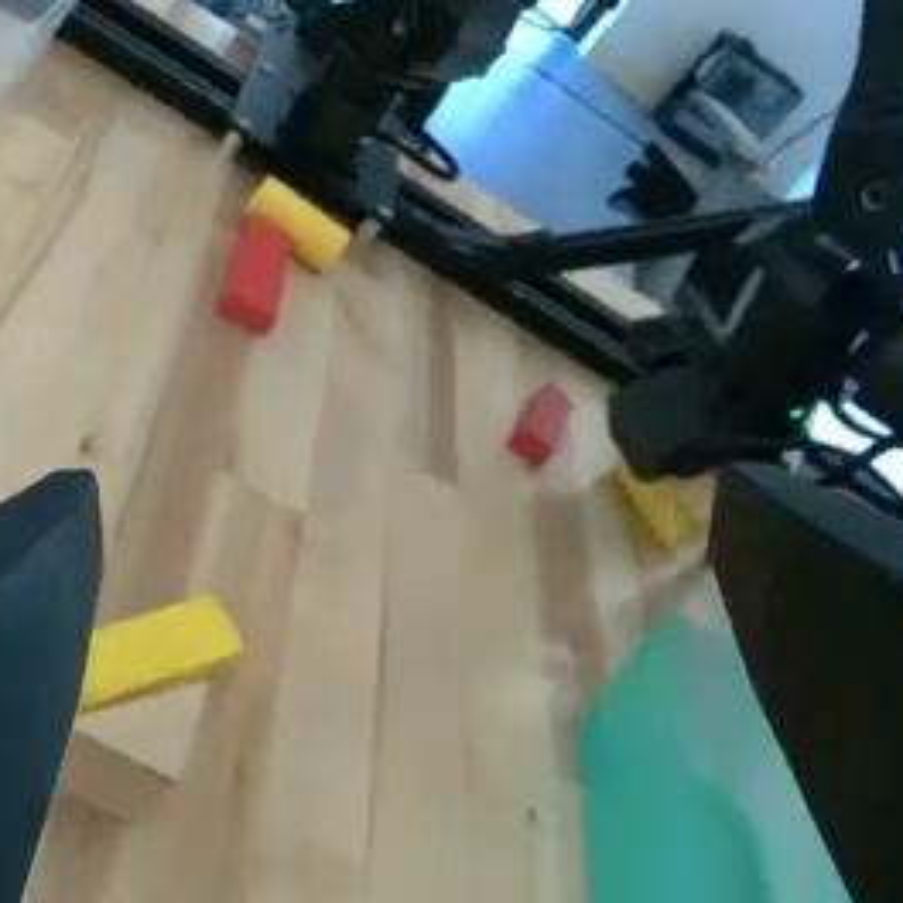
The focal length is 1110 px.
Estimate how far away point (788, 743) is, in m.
0.093
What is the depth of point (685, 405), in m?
0.600
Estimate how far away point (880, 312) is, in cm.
54.3
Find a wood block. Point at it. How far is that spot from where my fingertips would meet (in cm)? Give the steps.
Where the fingertips would meet: pixel (408, 520), depth ≈ 11.0 cm
Wood block: pixel (131, 747), depth ≈ 33.0 cm
Forward = object depth − fingertip depth = 33.0 − 11.0 = 22.0 cm
Right of the fingertips ≈ -6.2 cm
Down from the fingertips ≈ 10.7 cm
Straight-line distance = √(forward² + right² + down²) = √(22.0² + (-6.2)² + 10.7²) = 25.2 cm
